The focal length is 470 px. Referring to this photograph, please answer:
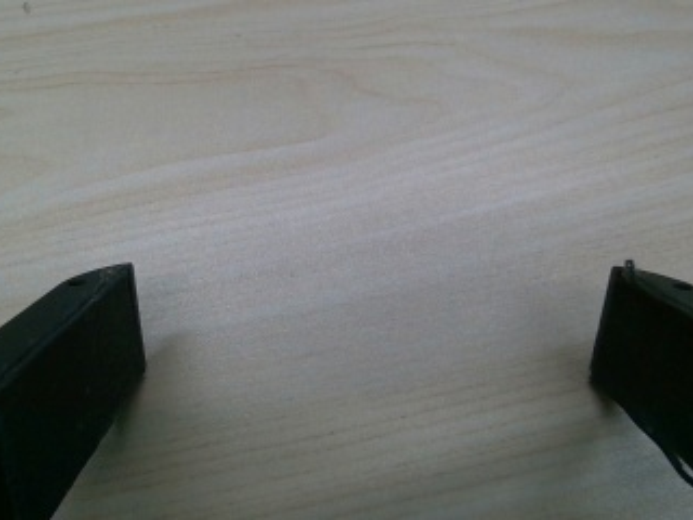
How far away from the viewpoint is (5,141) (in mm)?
125

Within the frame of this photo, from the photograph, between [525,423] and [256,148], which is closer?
[525,423]

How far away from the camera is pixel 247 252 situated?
0.366ft

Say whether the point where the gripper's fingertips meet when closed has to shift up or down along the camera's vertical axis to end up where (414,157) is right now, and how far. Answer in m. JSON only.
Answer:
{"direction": "up", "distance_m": 0.035}

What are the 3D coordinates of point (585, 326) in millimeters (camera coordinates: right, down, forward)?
(52, 14, 105)

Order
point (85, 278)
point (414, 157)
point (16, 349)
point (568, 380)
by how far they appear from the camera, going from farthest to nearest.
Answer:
point (414, 157)
point (568, 380)
point (85, 278)
point (16, 349)

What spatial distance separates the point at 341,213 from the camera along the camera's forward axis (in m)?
0.12

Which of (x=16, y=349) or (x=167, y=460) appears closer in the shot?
(x=16, y=349)

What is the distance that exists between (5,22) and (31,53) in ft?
0.06

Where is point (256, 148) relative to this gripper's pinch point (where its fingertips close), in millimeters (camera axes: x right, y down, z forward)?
(-28, -37, 11)

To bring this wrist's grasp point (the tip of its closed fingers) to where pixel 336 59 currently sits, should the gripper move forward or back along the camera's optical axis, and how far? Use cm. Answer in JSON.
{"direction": "forward", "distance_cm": 2.7}

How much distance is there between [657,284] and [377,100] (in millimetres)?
87

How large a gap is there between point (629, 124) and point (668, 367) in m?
0.09

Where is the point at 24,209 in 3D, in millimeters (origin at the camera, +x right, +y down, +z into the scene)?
(-82, -13, 115)

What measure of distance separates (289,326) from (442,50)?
9.6 cm

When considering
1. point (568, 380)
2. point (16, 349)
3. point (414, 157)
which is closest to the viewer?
point (16, 349)

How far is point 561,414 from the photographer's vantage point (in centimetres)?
9.7

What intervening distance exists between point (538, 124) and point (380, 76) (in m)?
0.05

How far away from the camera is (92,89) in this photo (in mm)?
134

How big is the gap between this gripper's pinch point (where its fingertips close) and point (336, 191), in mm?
26

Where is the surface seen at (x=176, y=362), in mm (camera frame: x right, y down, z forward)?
(-37, 22, 100)

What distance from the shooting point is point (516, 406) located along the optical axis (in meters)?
0.10

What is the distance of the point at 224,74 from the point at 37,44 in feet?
0.20

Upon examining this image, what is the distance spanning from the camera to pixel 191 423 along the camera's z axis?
94mm

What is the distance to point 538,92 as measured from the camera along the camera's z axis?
136mm

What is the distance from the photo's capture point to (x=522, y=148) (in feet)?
0.42

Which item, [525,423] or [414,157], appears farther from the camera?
[414,157]
